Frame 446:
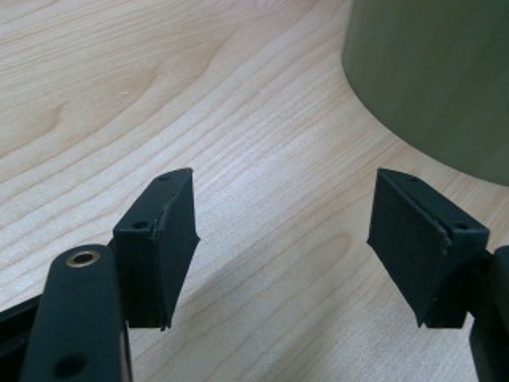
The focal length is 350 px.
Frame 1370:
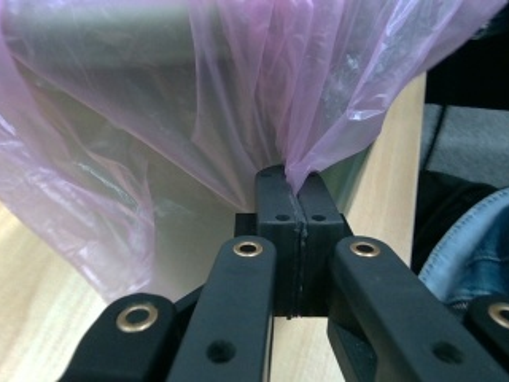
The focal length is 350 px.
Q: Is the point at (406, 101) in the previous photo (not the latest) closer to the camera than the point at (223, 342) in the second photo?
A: No
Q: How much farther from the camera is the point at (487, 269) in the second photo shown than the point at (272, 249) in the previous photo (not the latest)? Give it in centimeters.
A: 15.1 centimeters
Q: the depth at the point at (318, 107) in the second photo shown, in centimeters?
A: 10.4 centimeters
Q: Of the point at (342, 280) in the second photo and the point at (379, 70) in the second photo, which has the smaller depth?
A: The point at (342, 280) in the second photo
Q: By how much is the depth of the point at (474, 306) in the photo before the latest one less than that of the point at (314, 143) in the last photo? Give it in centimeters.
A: 3.6 centimeters
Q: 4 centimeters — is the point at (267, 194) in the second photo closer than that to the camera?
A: No
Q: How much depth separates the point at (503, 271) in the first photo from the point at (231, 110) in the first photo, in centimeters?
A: 10.3 centimeters
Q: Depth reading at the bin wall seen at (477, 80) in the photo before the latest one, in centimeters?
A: 12.7 centimeters
